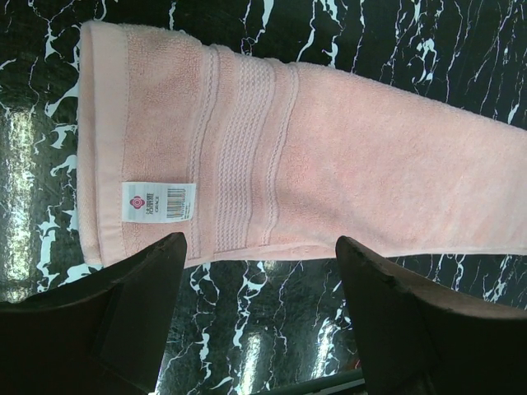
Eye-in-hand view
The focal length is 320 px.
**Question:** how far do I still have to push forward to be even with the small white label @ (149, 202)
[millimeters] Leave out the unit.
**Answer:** 60

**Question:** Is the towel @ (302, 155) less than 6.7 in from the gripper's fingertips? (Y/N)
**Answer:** Y.

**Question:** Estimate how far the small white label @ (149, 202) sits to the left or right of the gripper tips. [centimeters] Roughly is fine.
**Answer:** 8 left

